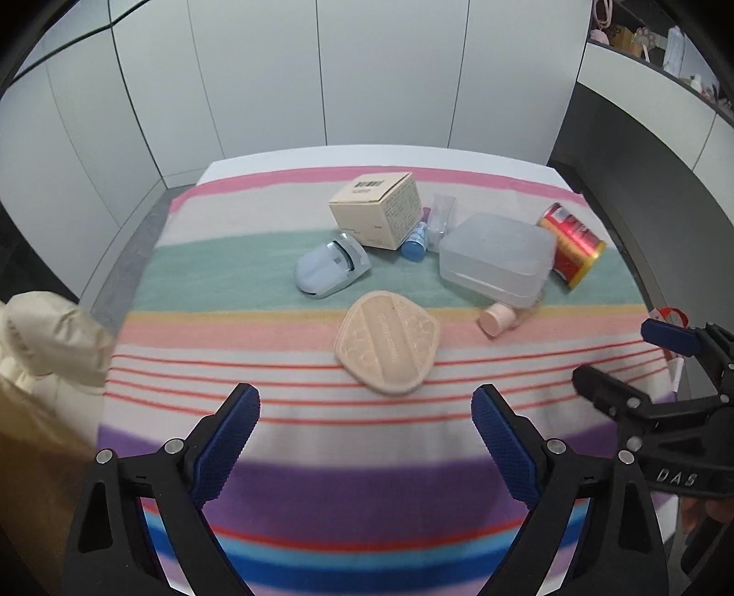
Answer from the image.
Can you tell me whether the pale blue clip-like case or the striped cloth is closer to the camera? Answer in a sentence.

The striped cloth is nearer the lens.

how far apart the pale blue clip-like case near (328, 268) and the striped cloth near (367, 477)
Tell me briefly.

Around 0.144 meters, point to point.

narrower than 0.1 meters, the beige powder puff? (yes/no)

Yes

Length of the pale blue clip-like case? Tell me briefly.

around 0.058 meters

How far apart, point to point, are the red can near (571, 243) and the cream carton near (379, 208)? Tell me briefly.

Straight line: 0.163 meters.

